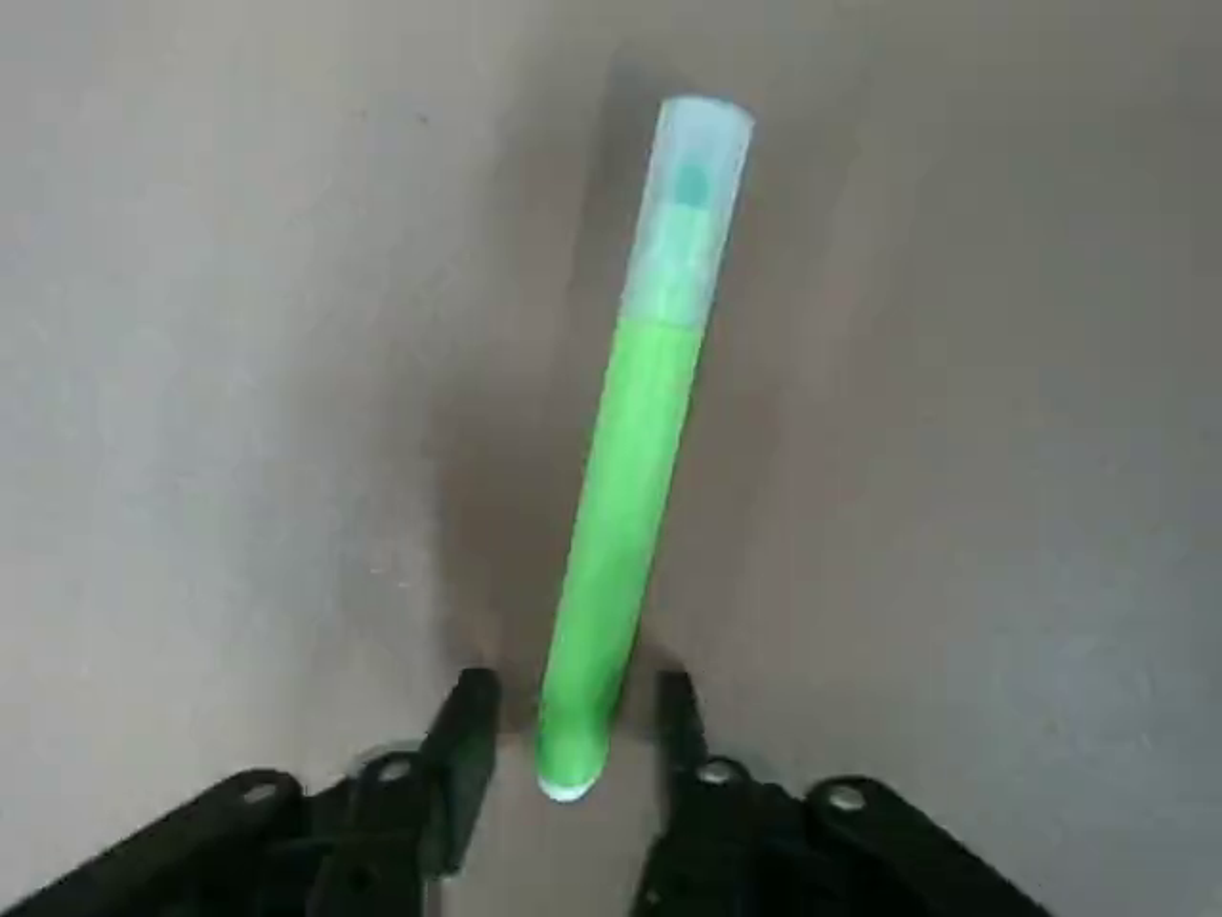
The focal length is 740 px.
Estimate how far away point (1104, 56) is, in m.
0.120
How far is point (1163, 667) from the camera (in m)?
0.150
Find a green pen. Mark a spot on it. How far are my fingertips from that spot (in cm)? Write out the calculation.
Where the fingertips would meet: pixel (575, 709), depth: about 15.6 cm
Green pen: pixel (701, 134), depth: about 11.8 cm
Forward = object depth - fingertip depth = 11.8 - 15.6 = -3.8 cm
Right of the fingertips: about 2.2 cm
Down from the fingertips: about -10.4 cm
Distance = sqrt(forward^2 + right^2 + down^2) = sqrt((-3.8)^2 + 2.2^2 + (-10.4)^2) = 11.3 cm
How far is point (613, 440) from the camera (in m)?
0.131
